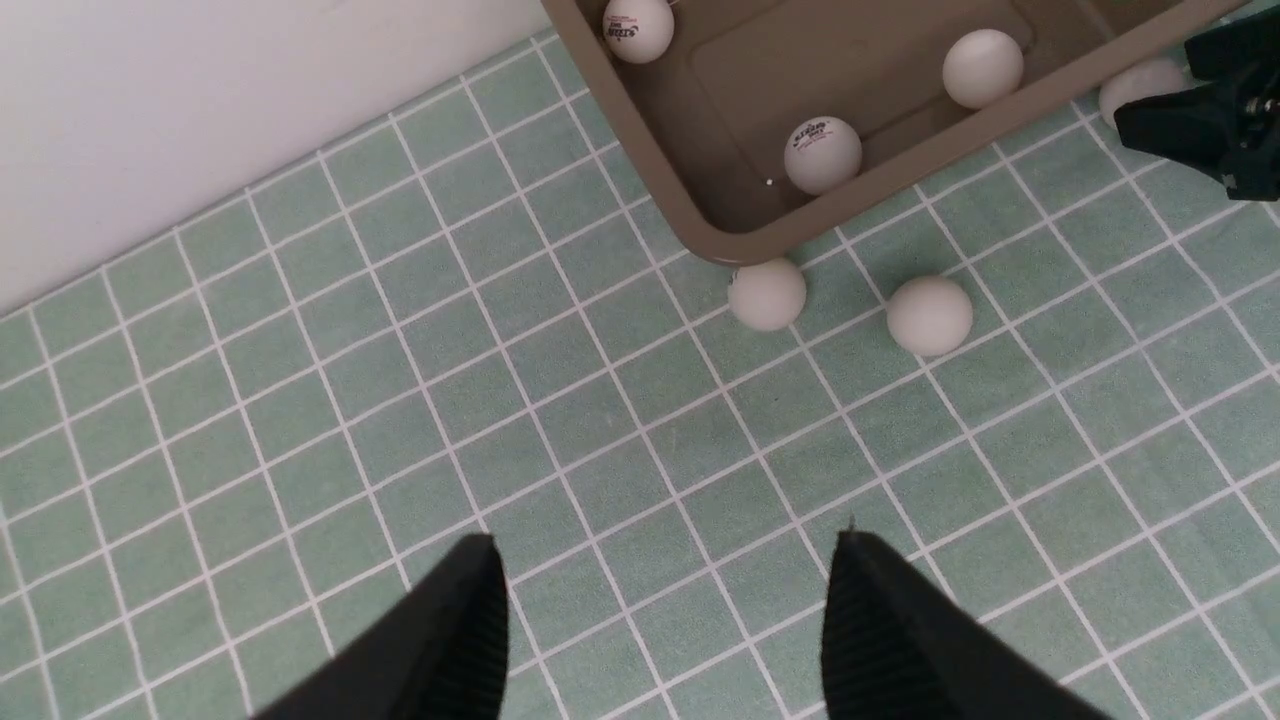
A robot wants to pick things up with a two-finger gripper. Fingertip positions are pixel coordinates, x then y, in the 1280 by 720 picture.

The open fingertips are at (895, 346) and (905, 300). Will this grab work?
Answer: No

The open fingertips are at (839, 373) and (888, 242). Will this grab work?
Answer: No

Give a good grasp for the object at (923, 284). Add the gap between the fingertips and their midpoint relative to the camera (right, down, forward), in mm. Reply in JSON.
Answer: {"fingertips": [[868, 297], [981, 353]], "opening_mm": 62, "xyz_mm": [142, -24, 459]}

